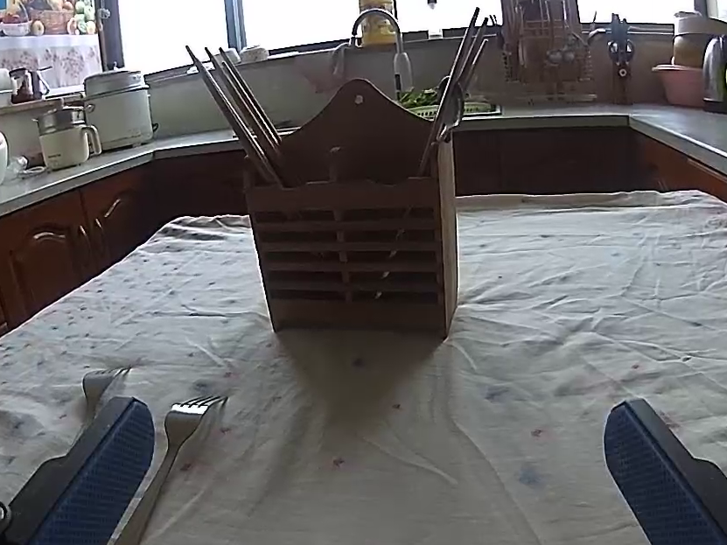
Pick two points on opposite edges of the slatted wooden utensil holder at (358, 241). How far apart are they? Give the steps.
Real size ≈ 19.3 cm
Opposite edges: (352, 80), (352, 327)
Size in the image = 327 - 80 = 247 px
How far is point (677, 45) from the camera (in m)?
1.471
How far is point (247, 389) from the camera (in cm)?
33.8
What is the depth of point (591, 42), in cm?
158.4
